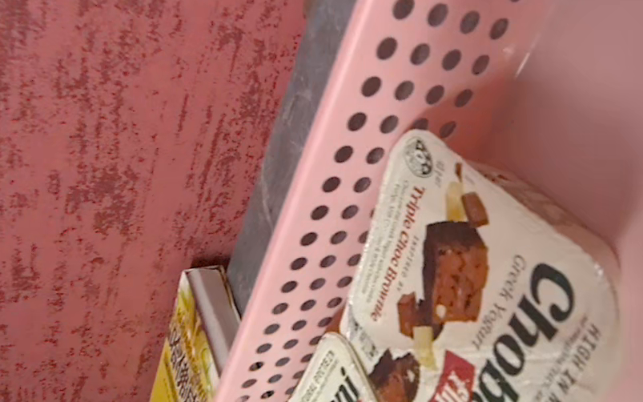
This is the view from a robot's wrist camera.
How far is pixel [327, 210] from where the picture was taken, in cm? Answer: 23.0 centimeters
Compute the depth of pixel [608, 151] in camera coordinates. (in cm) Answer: 18.8 centimeters
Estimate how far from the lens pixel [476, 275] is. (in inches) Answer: 7.5 inches
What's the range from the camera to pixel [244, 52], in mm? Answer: 393 millimeters
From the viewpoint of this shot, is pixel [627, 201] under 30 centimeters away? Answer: yes
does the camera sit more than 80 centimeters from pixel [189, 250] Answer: no
